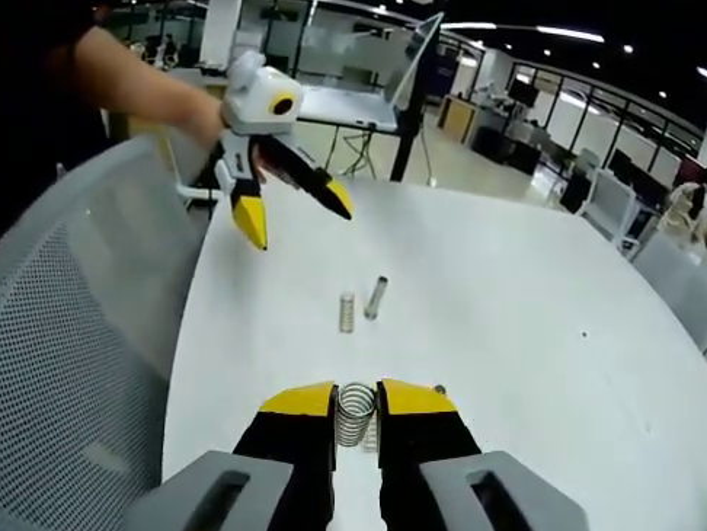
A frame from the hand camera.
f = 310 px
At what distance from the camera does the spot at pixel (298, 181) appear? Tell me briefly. The spot at pixel (298, 181) appears at a camera distance of 0.328 meters.
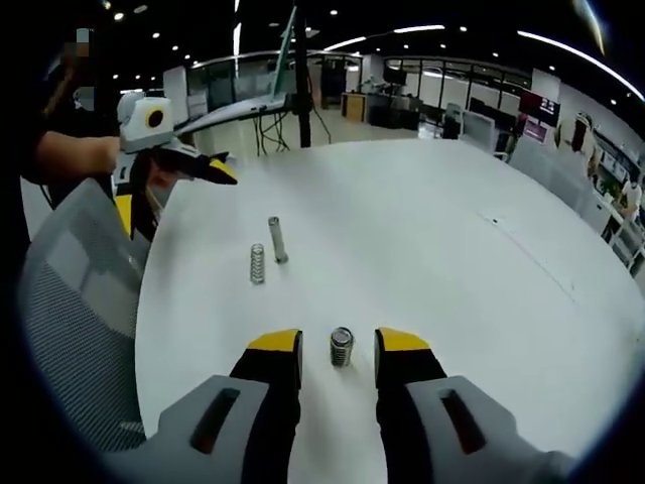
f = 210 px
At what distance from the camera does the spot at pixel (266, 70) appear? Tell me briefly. The spot at pixel (266, 70) appears at a camera distance of 4.008 meters.
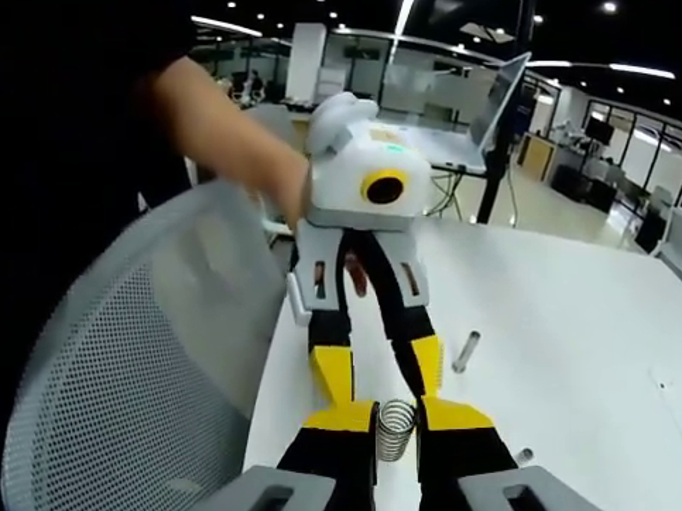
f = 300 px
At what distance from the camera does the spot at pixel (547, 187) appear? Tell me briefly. The spot at pixel (547, 187) appears at a camera distance of 4.241 meters.
